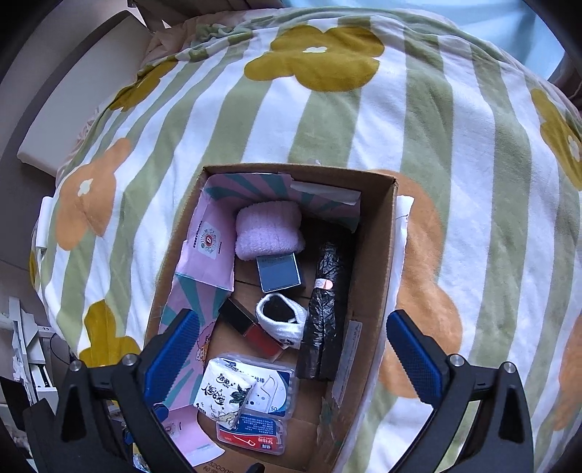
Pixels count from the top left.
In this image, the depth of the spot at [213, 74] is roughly 342 mm.
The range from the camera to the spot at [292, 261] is 199 mm.
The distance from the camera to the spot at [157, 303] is 151 mm.
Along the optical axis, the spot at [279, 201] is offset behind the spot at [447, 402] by 157 mm.
